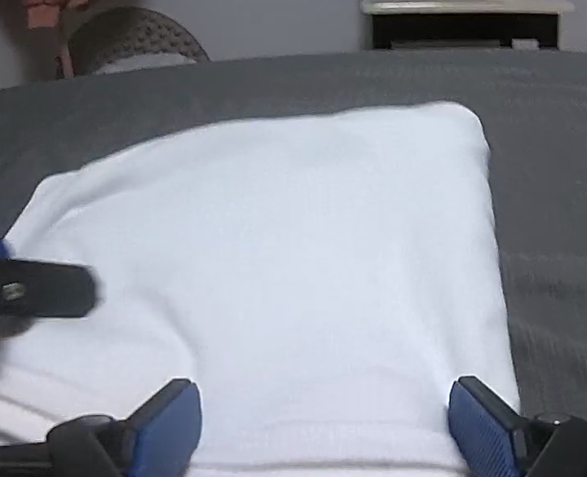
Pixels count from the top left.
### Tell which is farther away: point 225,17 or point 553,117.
It would be point 225,17.

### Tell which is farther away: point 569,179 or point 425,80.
It would be point 425,80.

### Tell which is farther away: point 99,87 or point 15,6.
It would be point 15,6.

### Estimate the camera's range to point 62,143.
It's about 0.377 metres away.

